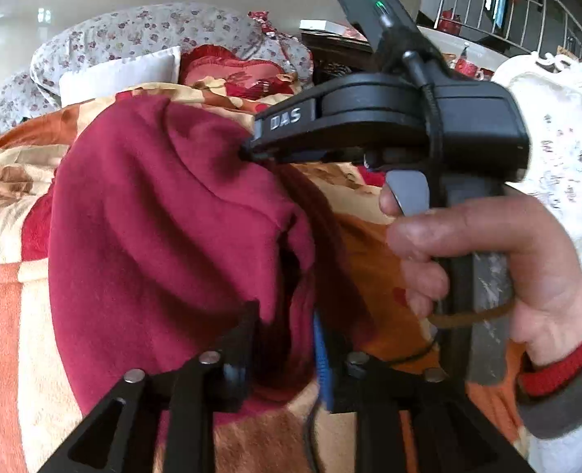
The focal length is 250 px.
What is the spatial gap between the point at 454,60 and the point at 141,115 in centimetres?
144.5

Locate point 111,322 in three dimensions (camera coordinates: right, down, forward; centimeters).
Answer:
(-8.3, 3.9, 9.0)

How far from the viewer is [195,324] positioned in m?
0.108

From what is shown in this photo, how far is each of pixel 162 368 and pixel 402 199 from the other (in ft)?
0.444

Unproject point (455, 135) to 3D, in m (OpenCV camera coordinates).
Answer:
(0.054, -0.034, 0.065)

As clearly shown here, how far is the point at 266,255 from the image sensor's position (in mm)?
121

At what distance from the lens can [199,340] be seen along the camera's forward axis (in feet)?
0.341

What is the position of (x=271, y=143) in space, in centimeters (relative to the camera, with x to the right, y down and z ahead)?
(-0.9, -4.2, 11.0)

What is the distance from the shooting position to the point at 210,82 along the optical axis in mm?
637

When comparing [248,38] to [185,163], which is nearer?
[185,163]

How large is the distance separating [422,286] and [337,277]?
0.068 m

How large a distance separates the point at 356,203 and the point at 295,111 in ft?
0.711

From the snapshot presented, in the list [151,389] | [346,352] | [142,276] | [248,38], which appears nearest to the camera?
[151,389]

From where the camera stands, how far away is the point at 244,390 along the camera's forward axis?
68mm

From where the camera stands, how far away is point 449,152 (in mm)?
69

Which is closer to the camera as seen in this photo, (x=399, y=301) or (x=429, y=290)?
(x=429, y=290)

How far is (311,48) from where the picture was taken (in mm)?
1027

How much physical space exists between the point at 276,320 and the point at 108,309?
8.2 centimetres

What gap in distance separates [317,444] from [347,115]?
17.2 cm

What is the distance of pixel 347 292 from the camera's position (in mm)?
162

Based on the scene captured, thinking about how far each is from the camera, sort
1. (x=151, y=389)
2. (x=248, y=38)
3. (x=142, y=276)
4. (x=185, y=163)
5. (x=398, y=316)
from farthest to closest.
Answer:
(x=248, y=38), (x=398, y=316), (x=185, y=163), (x=142, y=276), (x=151, y=389)

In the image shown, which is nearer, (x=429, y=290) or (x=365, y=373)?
(x=365, y=373)

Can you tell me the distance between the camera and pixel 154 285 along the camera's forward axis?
10.9cm
